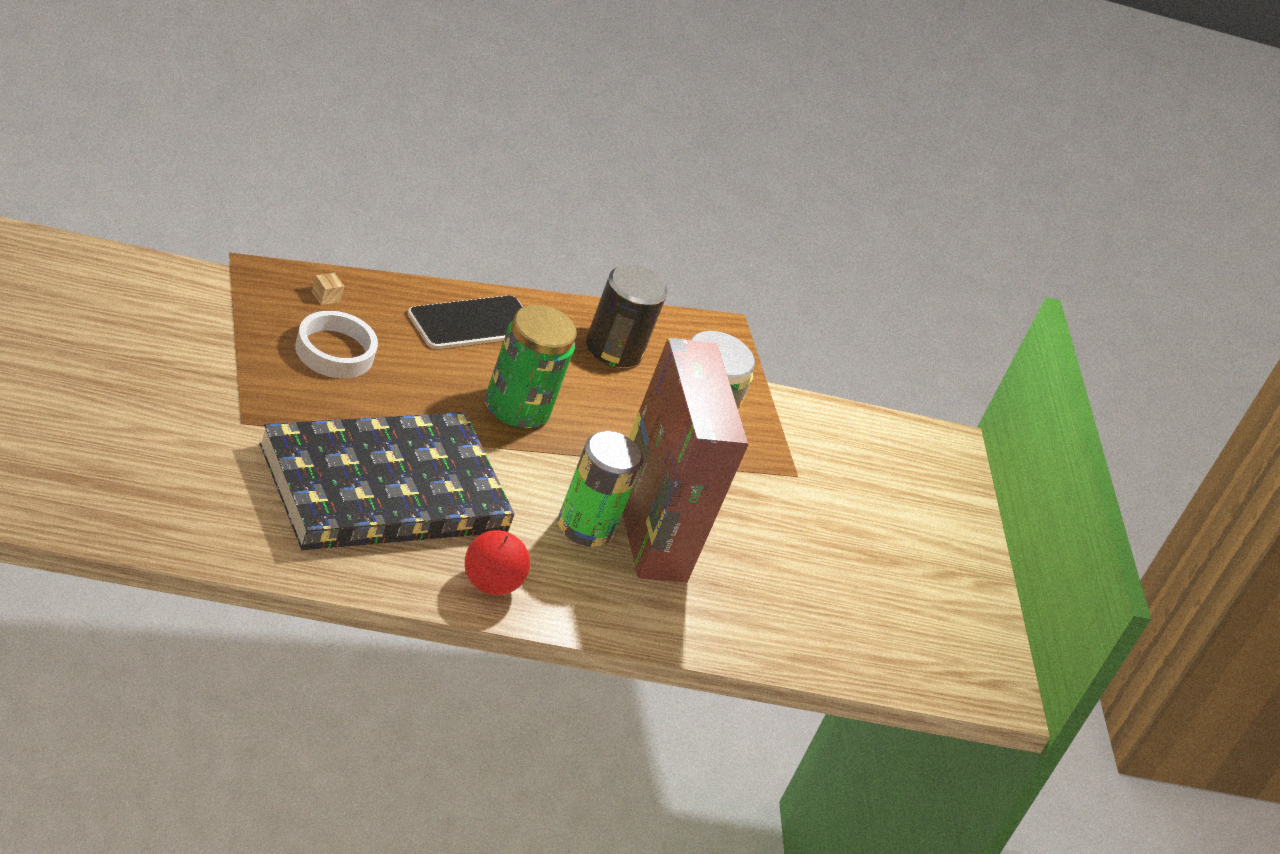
| the can seen at (626, 316) z-depth | 2.63m |
| pixel (272, 746) z-depth | 3.11m |
| pixel (322, 431) z-depth | 2.40m |
| the phone seen at (464, 321) z-depth | 2.65m |
| the box seen at (682, 459) z-depth | 2.32m |
| the jar seen at (531, 366) z-depth | 2.48m |
| distance from camera to pixel (918, 581) | 2.56m |
